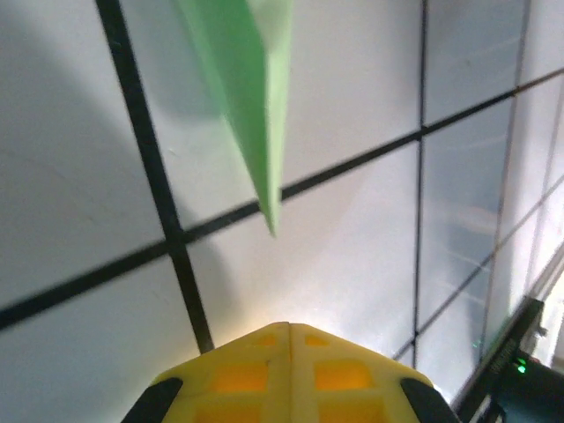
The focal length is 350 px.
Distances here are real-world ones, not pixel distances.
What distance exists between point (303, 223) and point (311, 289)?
0.023 metres

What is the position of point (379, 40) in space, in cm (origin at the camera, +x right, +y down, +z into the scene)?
(2.9, -5.1, 10.2)

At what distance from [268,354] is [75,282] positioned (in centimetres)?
4.0

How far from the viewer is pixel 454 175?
15.8cm

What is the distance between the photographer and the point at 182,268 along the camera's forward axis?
7.6 centimetres

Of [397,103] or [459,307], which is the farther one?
[459,307]

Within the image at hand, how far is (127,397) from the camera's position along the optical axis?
0.074 metres

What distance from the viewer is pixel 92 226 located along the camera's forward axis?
0.062 metres

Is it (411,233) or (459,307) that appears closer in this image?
(411,233)

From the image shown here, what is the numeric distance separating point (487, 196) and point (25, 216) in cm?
21.0

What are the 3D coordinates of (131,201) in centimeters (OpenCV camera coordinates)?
(-2.8, -0.2, 6.5)

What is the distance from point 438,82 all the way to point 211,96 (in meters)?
0.097

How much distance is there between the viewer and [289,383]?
2.46 inches

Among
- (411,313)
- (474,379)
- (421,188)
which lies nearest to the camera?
(421,188)

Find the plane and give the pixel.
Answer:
(251, 79)

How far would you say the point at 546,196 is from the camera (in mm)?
292

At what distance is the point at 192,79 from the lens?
68 millimetres

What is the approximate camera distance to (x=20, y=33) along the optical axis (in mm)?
49
